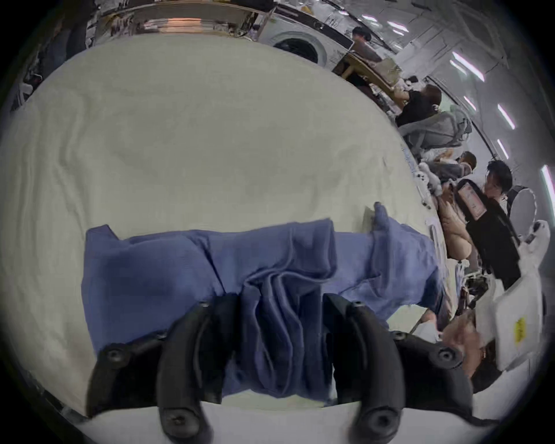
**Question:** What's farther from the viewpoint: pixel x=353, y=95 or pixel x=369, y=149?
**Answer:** pixel x=353, y=95

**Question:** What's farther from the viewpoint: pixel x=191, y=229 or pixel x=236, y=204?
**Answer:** pixel x=236, y=204

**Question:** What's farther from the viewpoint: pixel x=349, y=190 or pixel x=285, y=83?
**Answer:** pixel x=285, y=83

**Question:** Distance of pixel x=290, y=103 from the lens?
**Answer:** approximately 0.265 m

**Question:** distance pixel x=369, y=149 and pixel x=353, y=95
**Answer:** approximately 0.506 m

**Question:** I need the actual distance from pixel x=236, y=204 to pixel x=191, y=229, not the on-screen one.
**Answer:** approximately 0.049 m

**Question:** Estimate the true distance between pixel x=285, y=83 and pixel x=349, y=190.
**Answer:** approximately 0.297 m

